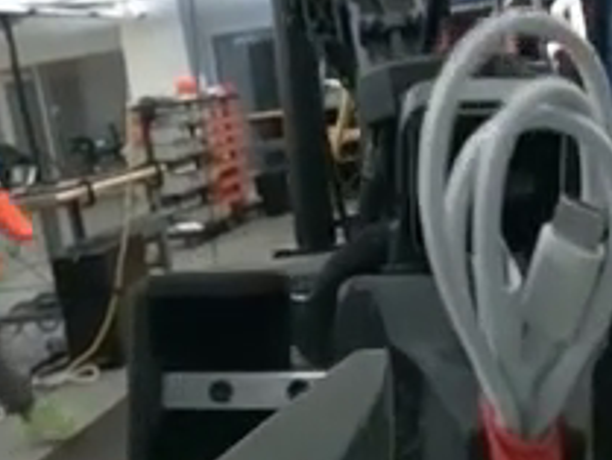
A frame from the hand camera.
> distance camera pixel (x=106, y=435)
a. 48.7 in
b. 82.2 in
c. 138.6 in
c. 138.6 in
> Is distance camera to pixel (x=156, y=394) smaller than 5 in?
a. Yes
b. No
b. No
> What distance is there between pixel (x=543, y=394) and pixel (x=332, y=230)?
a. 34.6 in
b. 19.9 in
a. 34.6 in
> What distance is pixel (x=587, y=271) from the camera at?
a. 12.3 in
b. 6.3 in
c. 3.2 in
b. 6.3 in
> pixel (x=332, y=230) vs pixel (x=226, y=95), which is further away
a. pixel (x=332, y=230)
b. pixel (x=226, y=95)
b. pixel (x=226, y=95)
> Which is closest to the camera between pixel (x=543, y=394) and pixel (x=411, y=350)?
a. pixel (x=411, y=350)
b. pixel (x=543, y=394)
b. pixel (x=543, y=394)
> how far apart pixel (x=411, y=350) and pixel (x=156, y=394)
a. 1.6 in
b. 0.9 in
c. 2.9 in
c. 2.9 in
